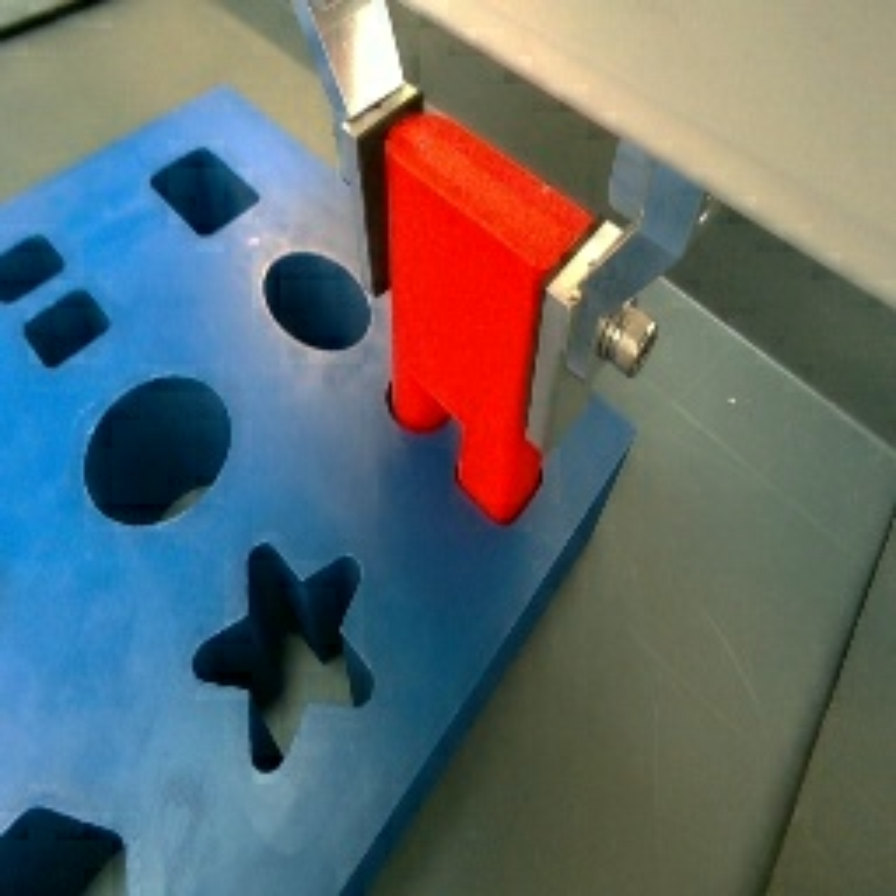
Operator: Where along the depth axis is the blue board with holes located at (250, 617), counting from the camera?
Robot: 15.1 centimeters
